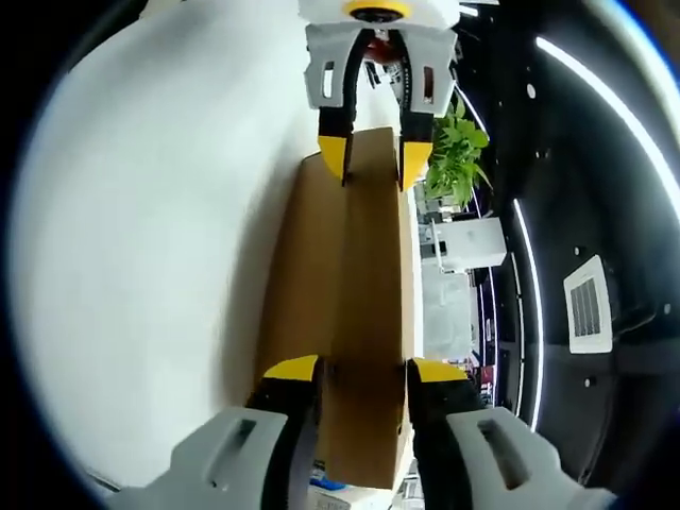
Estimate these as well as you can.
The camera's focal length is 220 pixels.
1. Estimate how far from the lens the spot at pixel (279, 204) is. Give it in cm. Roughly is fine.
21 centimetres, roughly.
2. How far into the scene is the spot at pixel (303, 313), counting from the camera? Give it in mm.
The camera is 141 millimetres from the spot at pixel (303, 313).
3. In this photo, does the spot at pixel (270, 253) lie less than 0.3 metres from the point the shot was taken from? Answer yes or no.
Yes
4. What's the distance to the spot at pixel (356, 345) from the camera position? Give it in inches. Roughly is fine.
It's about 5 inches away.
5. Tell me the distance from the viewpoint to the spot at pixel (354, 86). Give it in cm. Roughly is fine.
Roughly 13 centimetres from the viewpoint.
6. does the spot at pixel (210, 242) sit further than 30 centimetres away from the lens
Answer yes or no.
No
